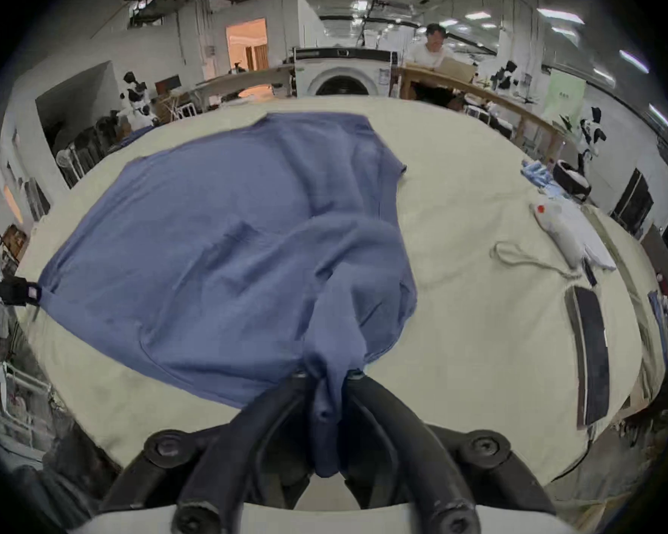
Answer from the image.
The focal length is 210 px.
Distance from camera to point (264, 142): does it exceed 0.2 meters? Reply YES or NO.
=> YES
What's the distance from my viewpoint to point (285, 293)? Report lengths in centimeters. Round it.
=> Roughly 15 centimeters
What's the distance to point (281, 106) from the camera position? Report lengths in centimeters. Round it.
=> Roughly 62 centimeters
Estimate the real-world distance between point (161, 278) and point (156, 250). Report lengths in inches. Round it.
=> Roughly 2 inches
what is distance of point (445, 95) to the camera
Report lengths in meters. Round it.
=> Roughly 1.40 meters
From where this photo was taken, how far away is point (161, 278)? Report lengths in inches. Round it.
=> Roughly 6 inches
